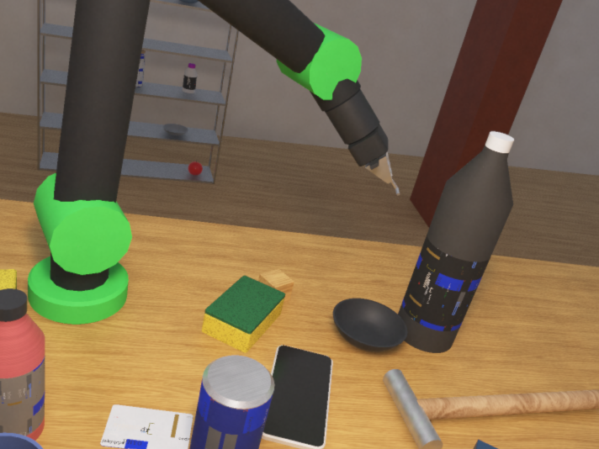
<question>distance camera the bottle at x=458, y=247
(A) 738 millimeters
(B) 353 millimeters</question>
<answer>A</answer>
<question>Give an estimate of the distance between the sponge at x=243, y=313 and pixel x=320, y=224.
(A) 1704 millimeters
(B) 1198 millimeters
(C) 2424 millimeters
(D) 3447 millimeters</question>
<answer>A</answer>
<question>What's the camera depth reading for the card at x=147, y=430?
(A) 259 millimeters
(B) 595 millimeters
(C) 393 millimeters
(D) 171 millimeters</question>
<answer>B</answer>
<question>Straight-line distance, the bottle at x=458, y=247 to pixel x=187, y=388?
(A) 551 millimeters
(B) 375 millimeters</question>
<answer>B</answer>
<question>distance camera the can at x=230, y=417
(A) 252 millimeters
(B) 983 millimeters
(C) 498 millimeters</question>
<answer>C</answer>
